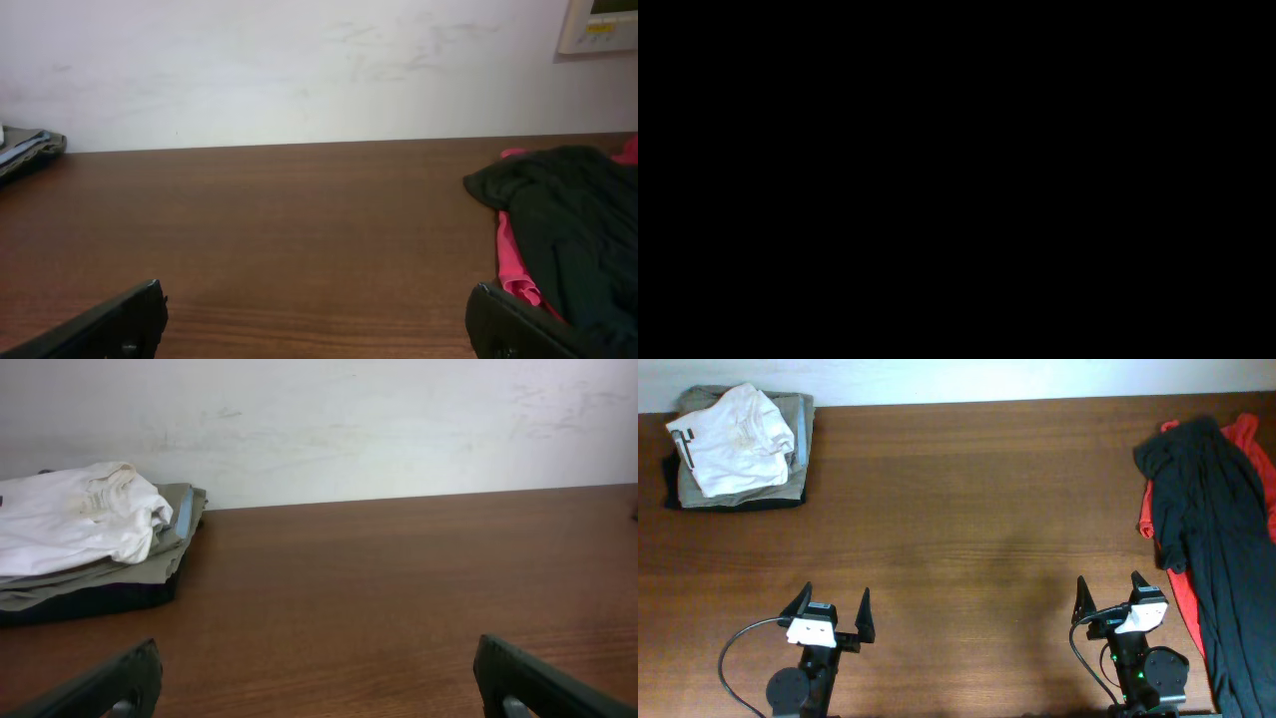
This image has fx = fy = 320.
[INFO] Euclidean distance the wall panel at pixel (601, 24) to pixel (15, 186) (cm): 101.5
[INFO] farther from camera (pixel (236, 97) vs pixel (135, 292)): pixel (236, 97)
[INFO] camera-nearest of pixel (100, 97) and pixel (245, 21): pixel (245, 21)
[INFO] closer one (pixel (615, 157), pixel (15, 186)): pixel (615, 157)
